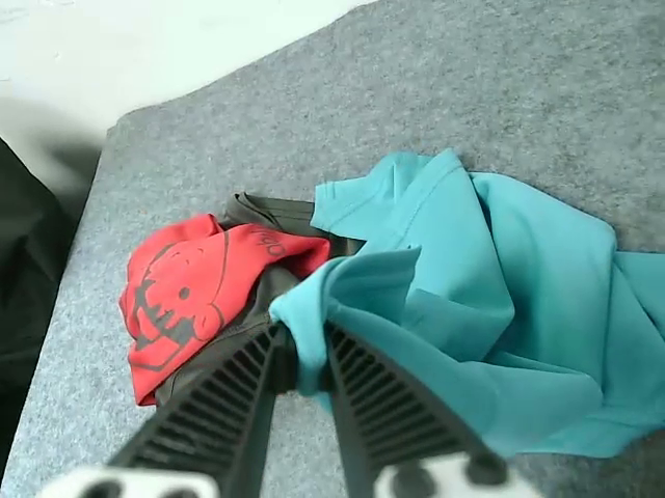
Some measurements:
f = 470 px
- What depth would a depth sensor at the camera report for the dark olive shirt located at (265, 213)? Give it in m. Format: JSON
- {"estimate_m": 0.414}
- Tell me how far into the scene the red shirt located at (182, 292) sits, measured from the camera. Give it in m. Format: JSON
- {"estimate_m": 0.342}
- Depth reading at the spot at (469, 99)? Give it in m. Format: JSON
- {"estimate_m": 0.376}
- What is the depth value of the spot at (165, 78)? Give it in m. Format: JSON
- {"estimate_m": 0.573}
